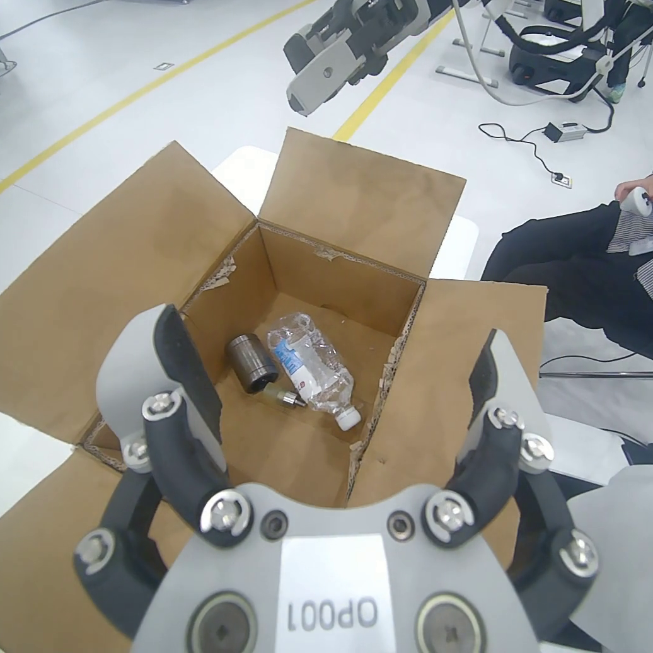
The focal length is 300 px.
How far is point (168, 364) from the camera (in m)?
0.087
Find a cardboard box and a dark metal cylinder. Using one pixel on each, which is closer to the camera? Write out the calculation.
Cardboard box: pixel (344, 240), depth ≈ 36.8 cm
Dark metal cylinder: pixel (249, 358), depth ≈ 41.2 cm
Depths: 36.8 < 41.2
Closer to the camera: cardboard box
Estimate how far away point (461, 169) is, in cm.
185.0
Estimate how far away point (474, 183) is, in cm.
178.6
